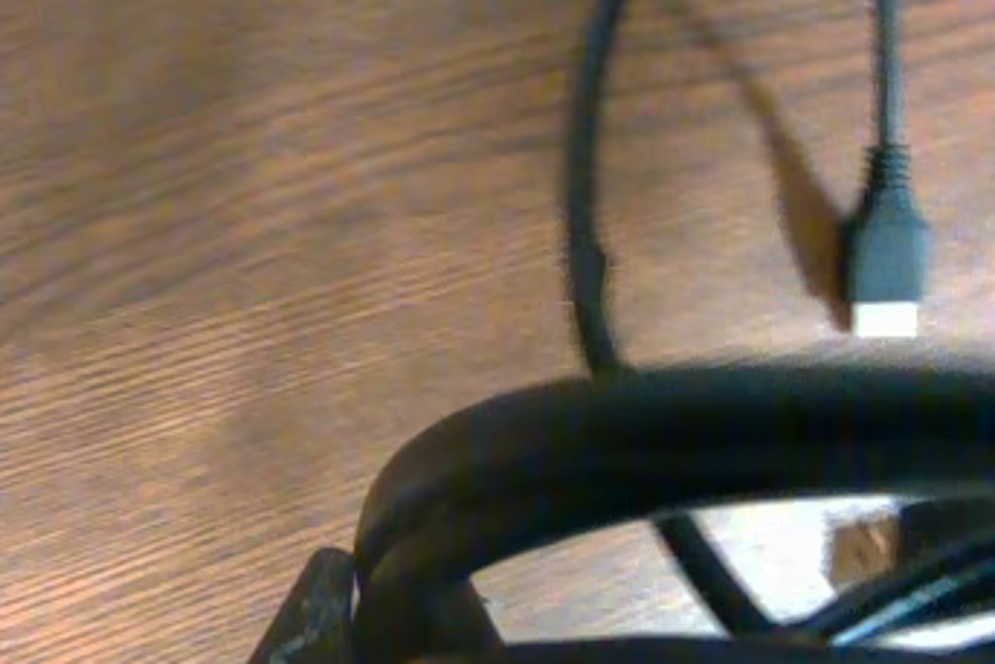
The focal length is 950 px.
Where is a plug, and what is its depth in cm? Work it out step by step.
Position in the image: (886, 227)
Endpoints: (886, 146), (886, 337)
Size in pixels = 337 - 146 = 191 px
Real size ≈ 5.4 cm
Distance from the camera = focal length · real size / size in pixels = 950 · 5.4 / 191 = 26.9 cm
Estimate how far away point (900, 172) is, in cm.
26.3
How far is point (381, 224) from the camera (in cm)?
23.6
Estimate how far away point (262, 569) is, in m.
0.215
